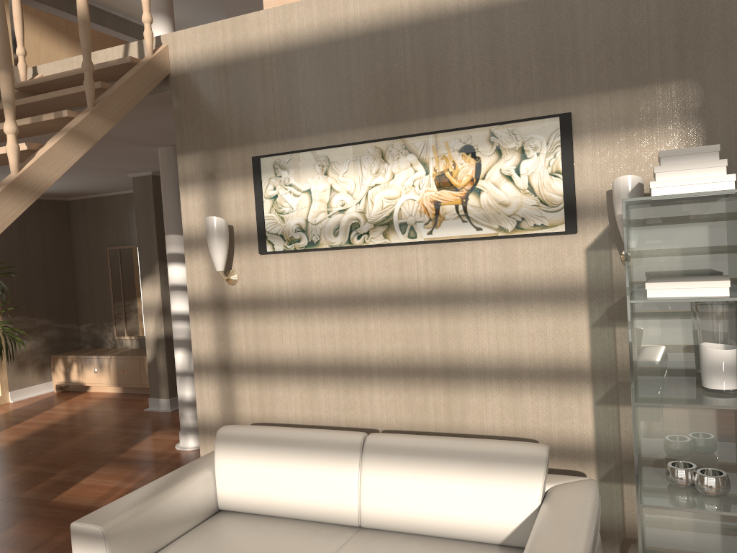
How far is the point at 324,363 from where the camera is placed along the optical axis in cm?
313

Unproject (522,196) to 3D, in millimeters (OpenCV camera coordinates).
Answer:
(646, -334, 2682)

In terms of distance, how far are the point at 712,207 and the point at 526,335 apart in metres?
0.89

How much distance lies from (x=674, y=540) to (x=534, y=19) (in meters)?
2.07

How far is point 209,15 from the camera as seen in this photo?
31.0 feet

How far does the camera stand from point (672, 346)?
2.25m

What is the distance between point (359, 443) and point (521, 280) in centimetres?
96

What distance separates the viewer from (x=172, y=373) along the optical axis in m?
6.49

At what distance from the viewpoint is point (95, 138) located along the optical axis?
2894 millimetres

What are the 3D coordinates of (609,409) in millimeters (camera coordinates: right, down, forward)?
(988, 543, 2611)

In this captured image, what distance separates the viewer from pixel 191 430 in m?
5.10

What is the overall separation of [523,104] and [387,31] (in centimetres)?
72

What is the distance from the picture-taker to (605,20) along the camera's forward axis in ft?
8.27

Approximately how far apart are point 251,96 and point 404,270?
1179mm

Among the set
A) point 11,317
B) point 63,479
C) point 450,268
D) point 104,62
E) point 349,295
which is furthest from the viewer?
point 11,317

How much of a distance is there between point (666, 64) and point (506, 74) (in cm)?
61

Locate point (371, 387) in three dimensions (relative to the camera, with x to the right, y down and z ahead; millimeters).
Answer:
(15, 525, 3033)

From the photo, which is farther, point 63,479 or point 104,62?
point 63,479

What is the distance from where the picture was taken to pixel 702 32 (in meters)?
2.39

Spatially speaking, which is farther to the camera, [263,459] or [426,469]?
[263,459]

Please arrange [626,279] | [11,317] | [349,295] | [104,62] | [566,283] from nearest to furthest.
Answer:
[626,279] → [566,283] → [349,295] → [104,62] → [11,317]

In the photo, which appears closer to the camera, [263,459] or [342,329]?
[263,459]

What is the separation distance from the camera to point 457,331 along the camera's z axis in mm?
2847
